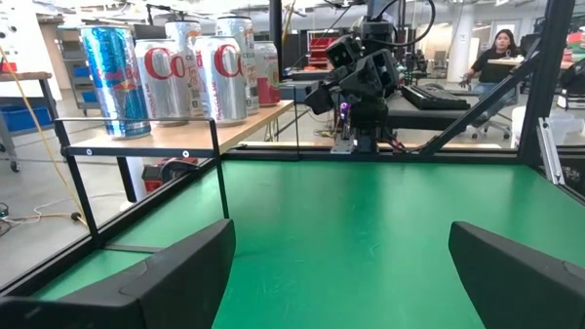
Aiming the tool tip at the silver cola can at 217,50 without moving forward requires 14.2 centimeters to the left and 7.4 centimeters up.
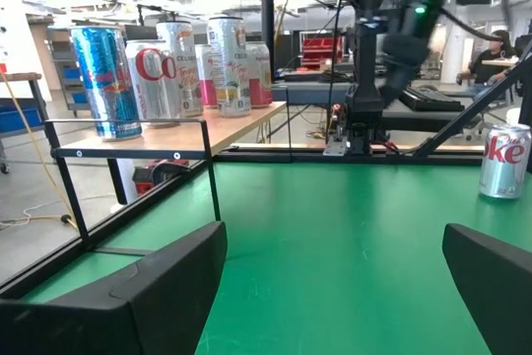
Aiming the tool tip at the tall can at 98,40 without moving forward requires 25.3 centimeters to the left and 8.3 centimeters up.
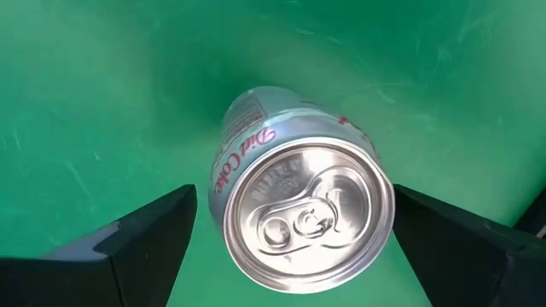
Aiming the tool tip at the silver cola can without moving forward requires 0.0 centimeters to the right and 0.9 centimeters up.
